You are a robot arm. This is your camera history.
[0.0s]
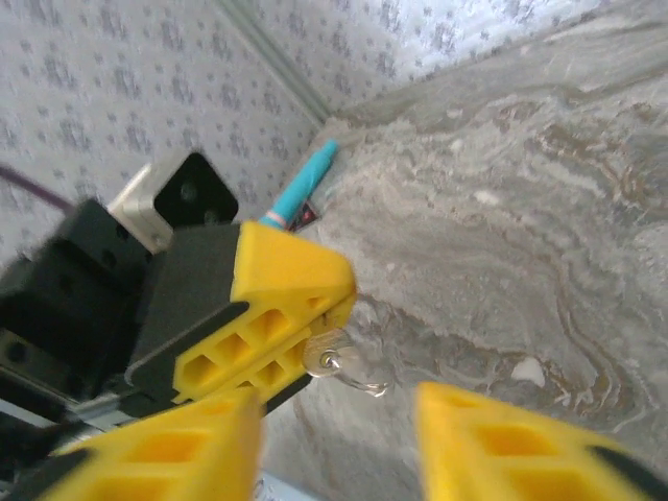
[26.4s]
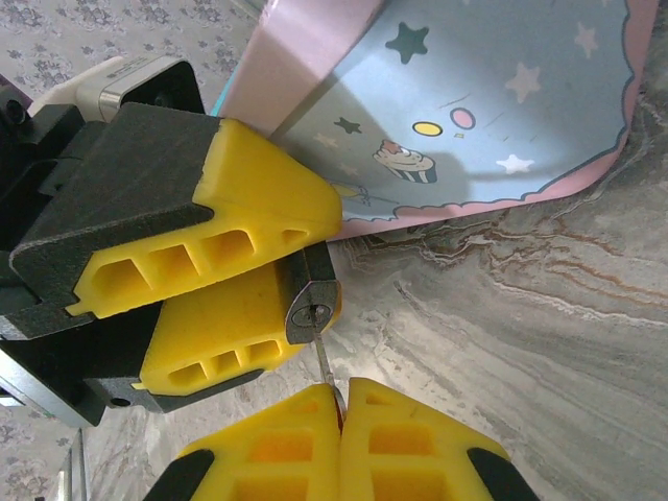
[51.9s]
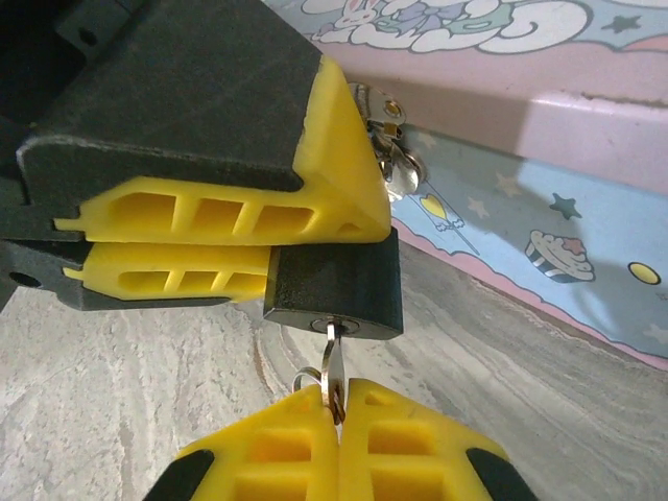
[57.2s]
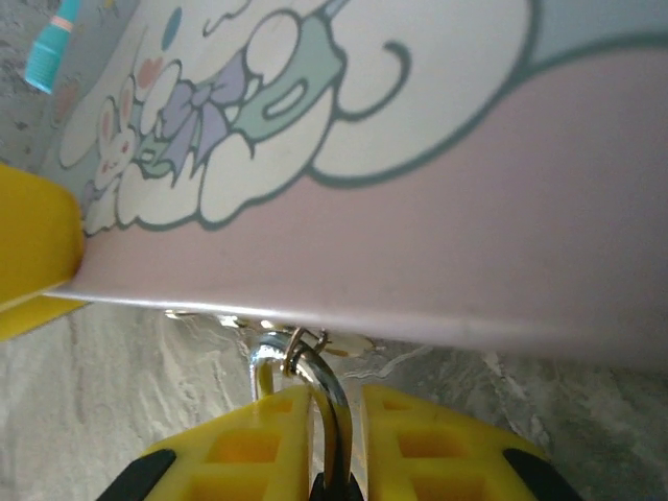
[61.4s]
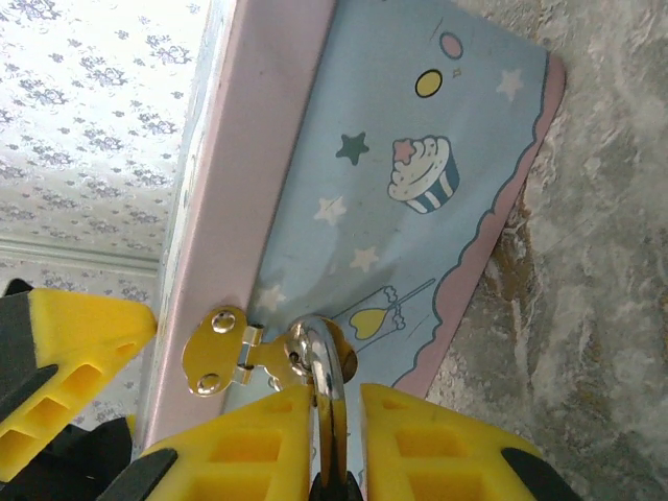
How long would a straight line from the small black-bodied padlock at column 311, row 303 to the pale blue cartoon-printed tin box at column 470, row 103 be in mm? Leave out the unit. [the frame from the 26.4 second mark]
57
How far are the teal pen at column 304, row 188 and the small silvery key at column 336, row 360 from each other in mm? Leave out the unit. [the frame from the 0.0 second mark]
521
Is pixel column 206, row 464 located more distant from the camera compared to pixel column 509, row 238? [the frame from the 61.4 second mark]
No.
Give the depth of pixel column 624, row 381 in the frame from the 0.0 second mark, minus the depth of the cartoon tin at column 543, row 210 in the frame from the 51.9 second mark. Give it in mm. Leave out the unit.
138
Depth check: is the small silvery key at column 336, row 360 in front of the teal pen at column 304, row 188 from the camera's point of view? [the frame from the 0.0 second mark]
Yes.
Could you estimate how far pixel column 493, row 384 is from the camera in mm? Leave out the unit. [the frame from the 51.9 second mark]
112
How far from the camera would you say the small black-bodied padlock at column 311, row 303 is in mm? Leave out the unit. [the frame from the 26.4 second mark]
100
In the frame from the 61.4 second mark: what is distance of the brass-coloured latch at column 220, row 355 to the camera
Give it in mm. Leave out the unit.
92
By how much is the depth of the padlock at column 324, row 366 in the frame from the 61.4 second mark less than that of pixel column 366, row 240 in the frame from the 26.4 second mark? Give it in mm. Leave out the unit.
114
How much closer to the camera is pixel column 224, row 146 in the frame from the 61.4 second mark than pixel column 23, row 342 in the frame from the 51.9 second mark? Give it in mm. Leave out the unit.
134
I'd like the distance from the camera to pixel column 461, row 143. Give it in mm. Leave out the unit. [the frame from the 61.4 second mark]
86
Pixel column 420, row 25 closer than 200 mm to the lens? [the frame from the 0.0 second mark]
No.
